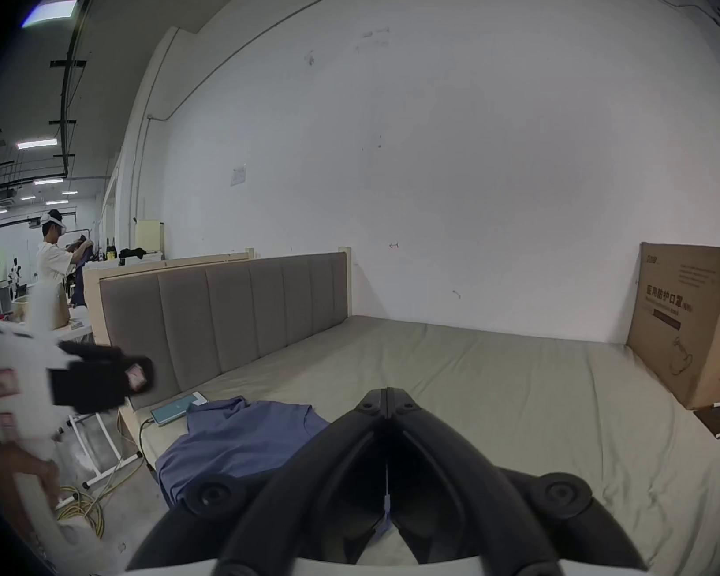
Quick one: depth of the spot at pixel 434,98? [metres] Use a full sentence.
Along the camera's viewing axis, the spot at pixel 434,98 is 0.994 m out.
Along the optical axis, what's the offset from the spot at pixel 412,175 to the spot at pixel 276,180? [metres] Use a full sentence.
The depth offset of the spot at pixel 276,180 relative to the spot at pixel 412,175 is 0.452 m.
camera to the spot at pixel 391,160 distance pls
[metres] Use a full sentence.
The z-distance from the camera to the spot at pixel 391,160 is 1.176 m.
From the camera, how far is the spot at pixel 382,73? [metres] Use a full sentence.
The spot at pixel 382,73 lies at roughly 1.097 m from the camera.
